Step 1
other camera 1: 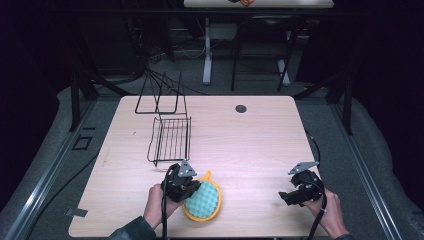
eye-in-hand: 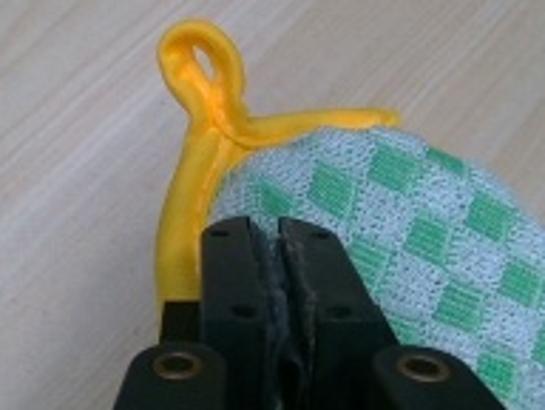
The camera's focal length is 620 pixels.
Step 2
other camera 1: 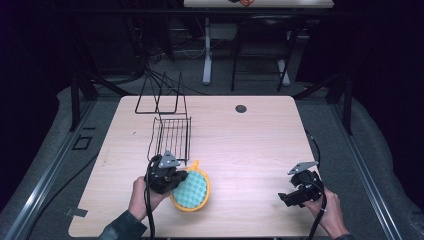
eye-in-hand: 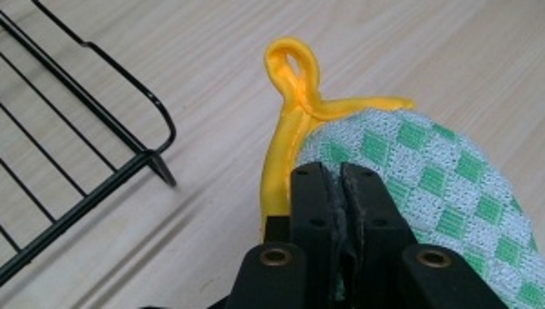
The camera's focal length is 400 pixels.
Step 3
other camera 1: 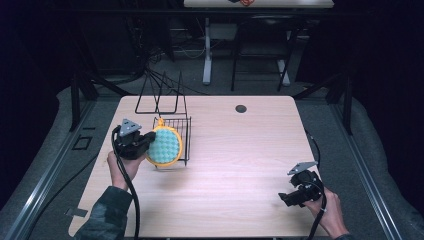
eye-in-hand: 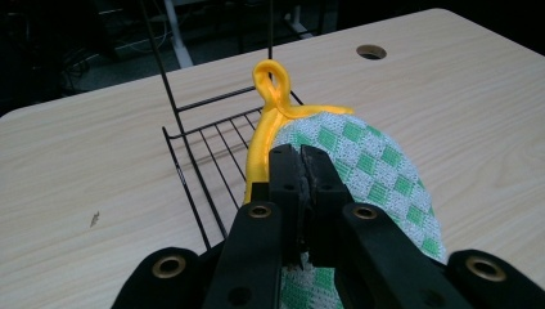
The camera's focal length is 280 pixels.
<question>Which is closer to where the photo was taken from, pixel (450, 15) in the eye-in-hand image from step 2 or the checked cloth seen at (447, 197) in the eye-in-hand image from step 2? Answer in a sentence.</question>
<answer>The checked cloth seen at (447, 197) in the eye-in-hand image from step 2 is in front.</answer>
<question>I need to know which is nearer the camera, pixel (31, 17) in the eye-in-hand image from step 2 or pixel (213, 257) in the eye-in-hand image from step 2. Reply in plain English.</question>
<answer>Pixel (213, 257) in the eye-in-hand image from step 2, by the look of it.</answer>
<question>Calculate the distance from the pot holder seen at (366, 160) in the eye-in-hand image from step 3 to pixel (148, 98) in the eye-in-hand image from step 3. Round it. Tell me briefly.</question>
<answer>About 34 centimeters, straight-line.</answer>
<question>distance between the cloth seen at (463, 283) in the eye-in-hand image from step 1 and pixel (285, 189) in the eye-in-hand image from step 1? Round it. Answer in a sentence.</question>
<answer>My estimate is 5 centimeters.</answer>
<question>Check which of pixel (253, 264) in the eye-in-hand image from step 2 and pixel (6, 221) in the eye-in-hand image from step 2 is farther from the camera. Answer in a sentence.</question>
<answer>Pixel (6, 221) in the eye-in-hand image from step 2 is further.</answer>
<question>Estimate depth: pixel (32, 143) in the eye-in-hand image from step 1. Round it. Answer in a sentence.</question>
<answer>It's roughly 19 centimeters from the lens.</answer>
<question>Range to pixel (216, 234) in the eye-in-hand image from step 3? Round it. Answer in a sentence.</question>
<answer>I'd say 26 centimeters.</answer>
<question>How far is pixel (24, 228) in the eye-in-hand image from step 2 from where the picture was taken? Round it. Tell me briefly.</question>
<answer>22 centimeters.</answer>
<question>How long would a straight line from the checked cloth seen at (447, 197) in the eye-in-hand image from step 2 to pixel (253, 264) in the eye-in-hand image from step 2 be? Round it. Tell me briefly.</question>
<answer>9 centimeters</answer>
